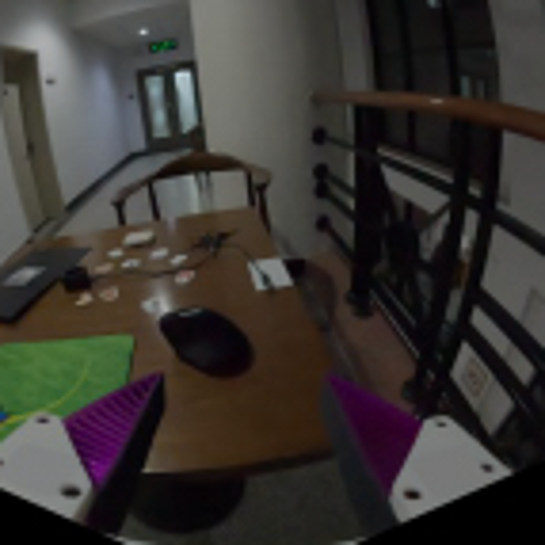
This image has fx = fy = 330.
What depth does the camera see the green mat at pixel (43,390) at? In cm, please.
It's 33.3 centimeters away.
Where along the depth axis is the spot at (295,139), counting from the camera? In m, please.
Estimated at 1.563 meters.
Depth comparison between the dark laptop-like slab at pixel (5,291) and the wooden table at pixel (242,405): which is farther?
That's the dark laptop-like slab.
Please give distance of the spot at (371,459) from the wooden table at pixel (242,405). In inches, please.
My estimate is 10.6 inches.
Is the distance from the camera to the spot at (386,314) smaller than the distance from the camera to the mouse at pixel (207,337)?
no
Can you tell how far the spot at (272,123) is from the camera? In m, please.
Its depth is about 1.525 meters.
